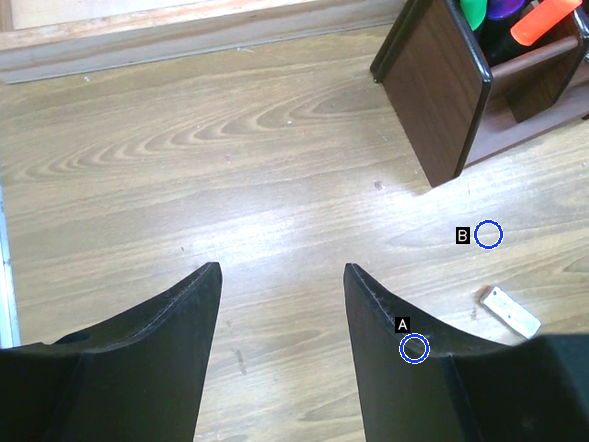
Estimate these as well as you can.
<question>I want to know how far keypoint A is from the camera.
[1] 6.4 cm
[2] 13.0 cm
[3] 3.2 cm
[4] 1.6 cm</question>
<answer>1</answer>
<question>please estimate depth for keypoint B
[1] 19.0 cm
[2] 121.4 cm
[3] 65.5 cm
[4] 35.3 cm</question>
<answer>4</answer>
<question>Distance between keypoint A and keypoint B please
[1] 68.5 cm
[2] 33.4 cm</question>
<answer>2</answer>
